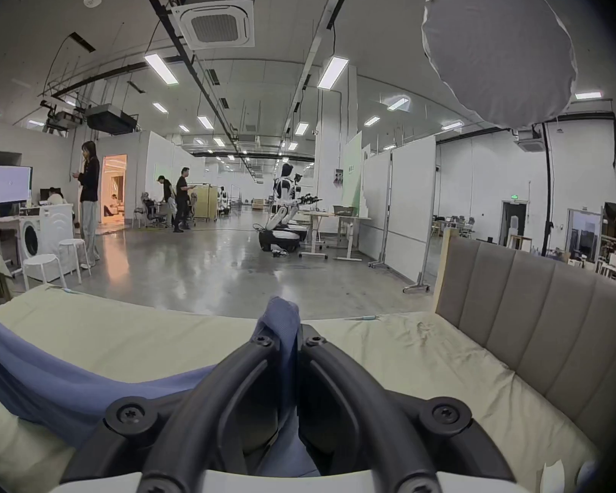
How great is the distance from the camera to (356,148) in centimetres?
346.1

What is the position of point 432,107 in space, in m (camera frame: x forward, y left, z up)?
(6.273, -4.876, 5.143)

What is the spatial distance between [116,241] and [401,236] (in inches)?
211.50

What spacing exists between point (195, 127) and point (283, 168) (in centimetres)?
573.6

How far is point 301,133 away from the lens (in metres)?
6.863

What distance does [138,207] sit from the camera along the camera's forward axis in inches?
206.29

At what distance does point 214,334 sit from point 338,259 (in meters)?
3.099

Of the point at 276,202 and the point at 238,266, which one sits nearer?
the point at 238,266

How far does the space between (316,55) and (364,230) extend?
16.997 feet

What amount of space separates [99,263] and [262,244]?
2.742 m

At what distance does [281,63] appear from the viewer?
16.153 ft

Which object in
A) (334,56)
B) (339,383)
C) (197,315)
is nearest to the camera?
(339,383)

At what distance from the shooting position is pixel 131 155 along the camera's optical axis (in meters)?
4.854

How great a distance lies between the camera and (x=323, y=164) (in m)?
5.697

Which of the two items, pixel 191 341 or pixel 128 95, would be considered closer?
pixel 191 341

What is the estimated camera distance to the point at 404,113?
6.894m

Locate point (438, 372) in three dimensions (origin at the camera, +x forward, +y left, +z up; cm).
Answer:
(47.7, -37.6, -35.4)

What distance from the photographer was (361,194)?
11.176ft

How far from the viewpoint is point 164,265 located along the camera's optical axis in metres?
2.574

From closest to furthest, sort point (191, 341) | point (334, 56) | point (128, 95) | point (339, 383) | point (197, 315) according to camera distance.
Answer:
point (339, 383)
point (191, 341)
point (197, 315)
point (334, 56)
point (128, 95)

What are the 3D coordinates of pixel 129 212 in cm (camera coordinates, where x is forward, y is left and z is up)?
(519.6, 556.8, 102.3)

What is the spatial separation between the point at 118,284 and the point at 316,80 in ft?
24.068

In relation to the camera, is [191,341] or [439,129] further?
[439,129]
